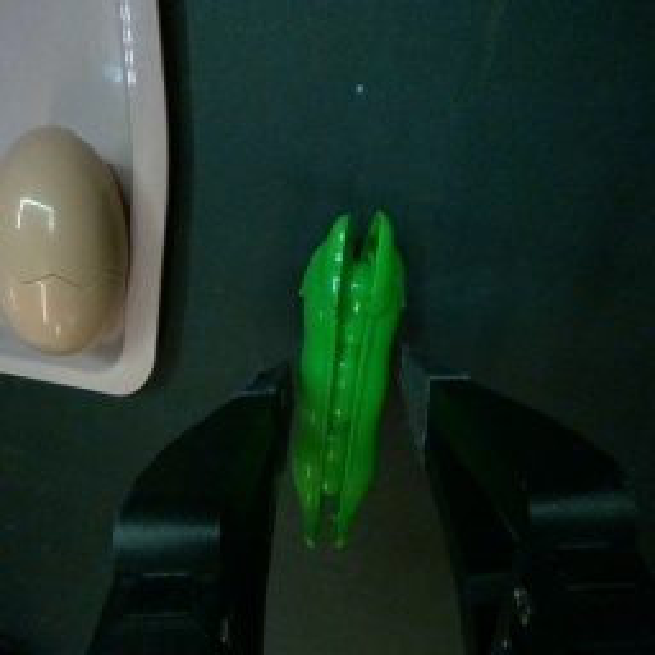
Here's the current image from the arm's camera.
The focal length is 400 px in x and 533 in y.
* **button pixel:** not visible
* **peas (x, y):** (341, 382)
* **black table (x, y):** (510, 157)
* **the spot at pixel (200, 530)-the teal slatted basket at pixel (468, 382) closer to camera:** no teal slatted basket in this image
